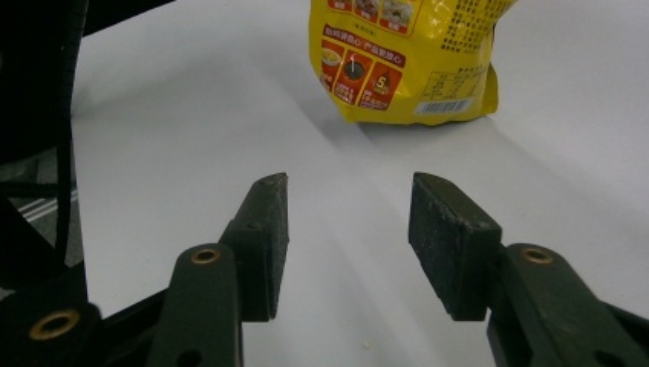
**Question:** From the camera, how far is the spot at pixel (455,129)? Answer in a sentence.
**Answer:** The spot at pixel (455,129) sits 21.3 centimetres from the camera.

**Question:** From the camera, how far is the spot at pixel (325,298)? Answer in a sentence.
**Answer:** Judging by eye, the spot at pixel (325,298) is 16.5 centimetres from the camera.

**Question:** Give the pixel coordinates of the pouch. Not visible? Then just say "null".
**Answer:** (406,63)

